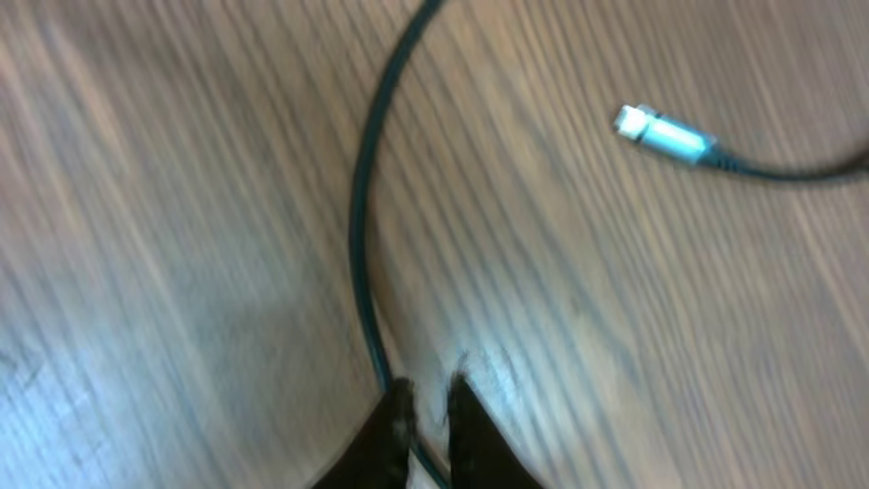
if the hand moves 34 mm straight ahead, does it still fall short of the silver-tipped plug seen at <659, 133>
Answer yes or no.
Yes
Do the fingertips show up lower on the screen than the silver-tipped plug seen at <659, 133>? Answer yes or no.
Yes.
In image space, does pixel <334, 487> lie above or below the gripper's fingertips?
In the picture, pixel <334, 487> is below the gripper's fingertips.
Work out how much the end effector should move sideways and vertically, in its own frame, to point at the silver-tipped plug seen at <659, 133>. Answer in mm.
Go 76 mm right and 41 mm up.
